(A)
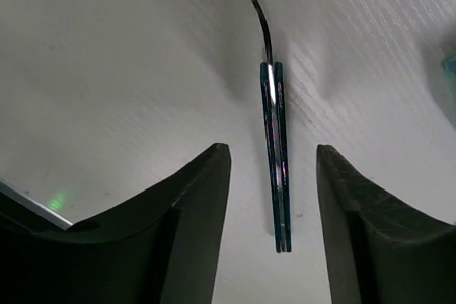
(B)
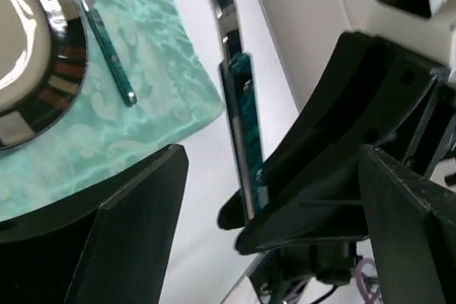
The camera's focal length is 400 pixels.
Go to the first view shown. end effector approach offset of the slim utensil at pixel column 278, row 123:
0.013 m
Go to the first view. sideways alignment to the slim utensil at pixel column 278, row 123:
0.003 m right
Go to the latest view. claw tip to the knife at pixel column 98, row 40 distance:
0.367 m
